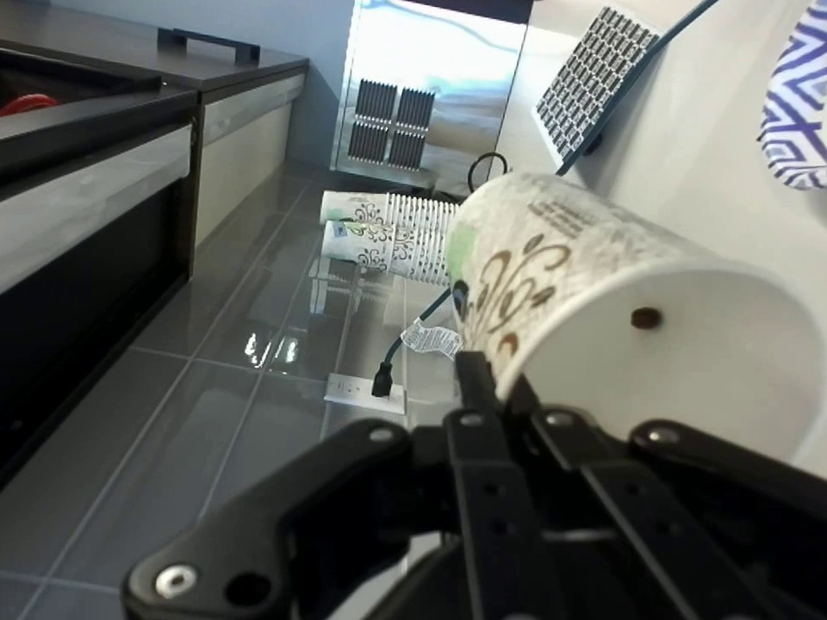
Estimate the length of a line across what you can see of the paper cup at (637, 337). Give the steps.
True size: about 11.9 cm
Edges: (448, 251), (816, 419)
Size in pixels = sqrt((816 - 448)^2 + (419 - 251)^2) = 405 px
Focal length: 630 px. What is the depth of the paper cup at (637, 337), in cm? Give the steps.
Depth = focal length * true size / size in pixels = 630 * 11.9 / 405 = 18.5 cm
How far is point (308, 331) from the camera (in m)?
1.094
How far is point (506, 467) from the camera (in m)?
0.104
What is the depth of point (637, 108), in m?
0.823
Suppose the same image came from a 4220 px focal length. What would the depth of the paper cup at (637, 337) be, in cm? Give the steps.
Depth = focal length * true size / size in pixels = 4220 * 11.9 / 405 = 124.0 cm
